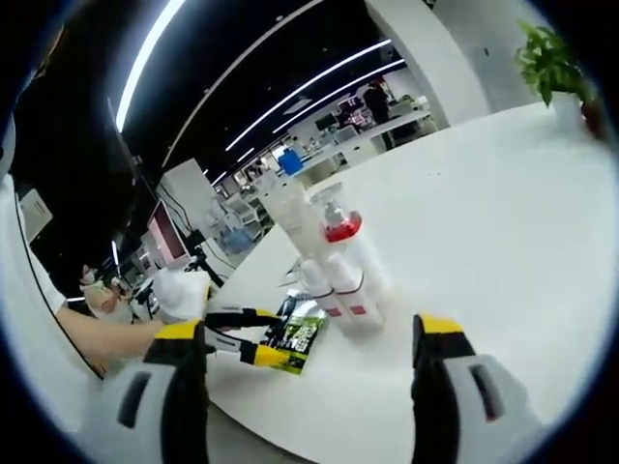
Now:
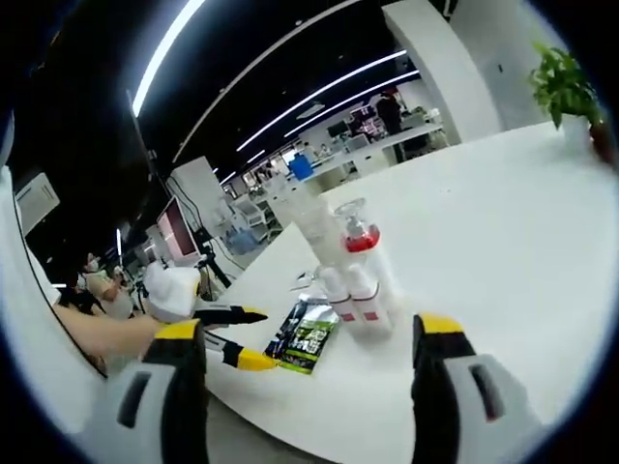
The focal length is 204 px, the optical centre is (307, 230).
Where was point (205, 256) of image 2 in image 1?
[195, 258]
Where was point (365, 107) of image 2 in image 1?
[352, 98]
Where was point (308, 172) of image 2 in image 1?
[297, 167]
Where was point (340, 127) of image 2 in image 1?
[328, 119]
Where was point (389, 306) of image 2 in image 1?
[378, 299]
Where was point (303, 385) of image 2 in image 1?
[293, 384]
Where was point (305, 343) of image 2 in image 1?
[294, 341]
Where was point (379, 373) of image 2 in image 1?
[372, 371]
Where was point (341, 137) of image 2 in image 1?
[330, 130]
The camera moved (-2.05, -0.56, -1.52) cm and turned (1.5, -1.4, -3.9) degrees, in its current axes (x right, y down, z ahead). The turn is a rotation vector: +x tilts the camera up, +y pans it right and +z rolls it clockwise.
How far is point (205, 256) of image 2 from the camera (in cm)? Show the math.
Same point in image 1: (195, 258)
Lens distortion: too large to triangulate
Depth by eye ≈ 65.5 cm
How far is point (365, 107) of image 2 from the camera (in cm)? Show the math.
Same point in image 1: (352, 98)
Lens distortion: too large to triangulate
Depth by eye ≈ 403.4 cm
